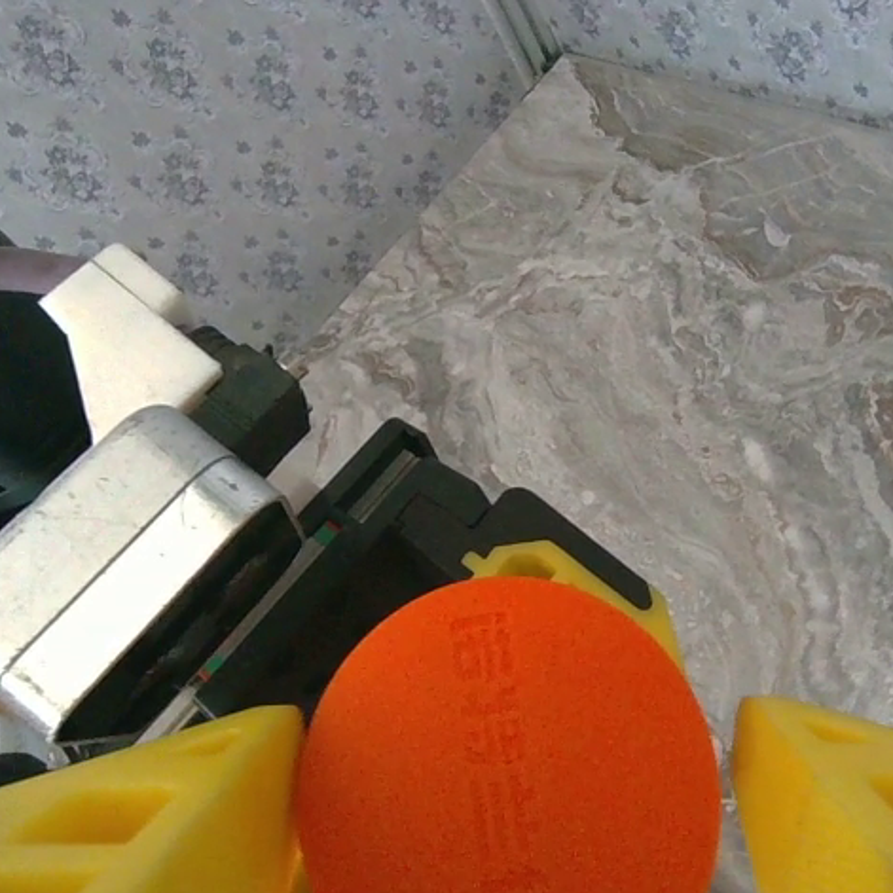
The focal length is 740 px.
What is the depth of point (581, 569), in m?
0.153
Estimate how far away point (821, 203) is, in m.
0.532
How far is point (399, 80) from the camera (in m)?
0.723
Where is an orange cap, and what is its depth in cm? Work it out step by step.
Position in the image: (507, 747)
Edge pixels: (304, 744), (711, 744)
Size in the image = 711 - 304 = 407 px
True size ≈ 4.7 cm
Distance from the camera = focal length × true size / size in the image = 740 × 4.7 / 407 = 8.5 cm
